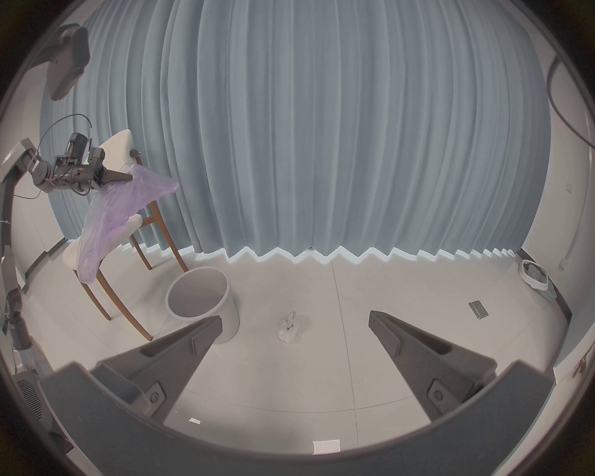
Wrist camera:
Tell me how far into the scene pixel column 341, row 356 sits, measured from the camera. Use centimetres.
48.4cm
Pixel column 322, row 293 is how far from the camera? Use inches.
28.7in
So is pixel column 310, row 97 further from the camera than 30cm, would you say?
yep
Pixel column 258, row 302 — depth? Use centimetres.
69.1cm
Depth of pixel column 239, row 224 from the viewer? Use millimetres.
917mm
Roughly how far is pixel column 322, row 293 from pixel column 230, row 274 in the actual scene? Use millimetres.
503mm
